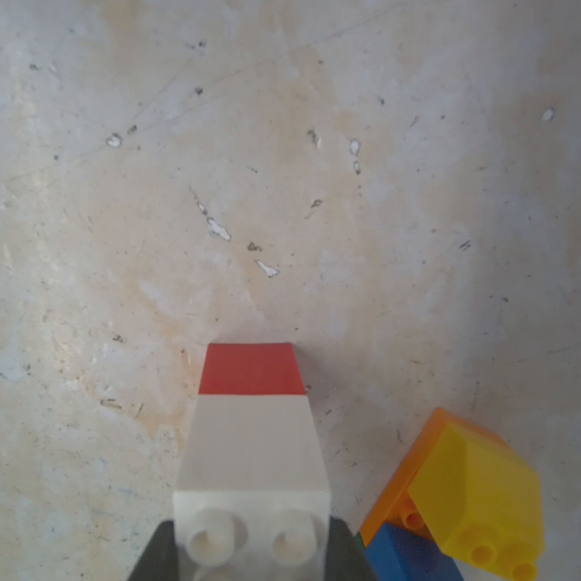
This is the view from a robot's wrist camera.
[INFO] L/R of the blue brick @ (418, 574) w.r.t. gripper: right
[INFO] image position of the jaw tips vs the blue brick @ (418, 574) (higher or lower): higher
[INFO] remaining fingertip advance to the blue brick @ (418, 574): 2.4 cm
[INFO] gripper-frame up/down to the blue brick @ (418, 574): down: 5.8 cm
